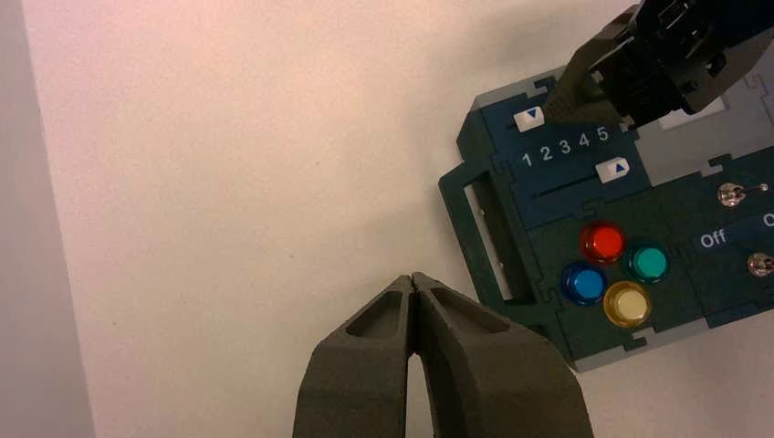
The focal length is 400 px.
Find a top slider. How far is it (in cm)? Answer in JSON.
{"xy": [529, 118], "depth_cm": 29.4}
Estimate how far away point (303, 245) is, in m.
0.389
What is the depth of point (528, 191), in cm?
29.5
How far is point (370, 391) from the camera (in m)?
0.070
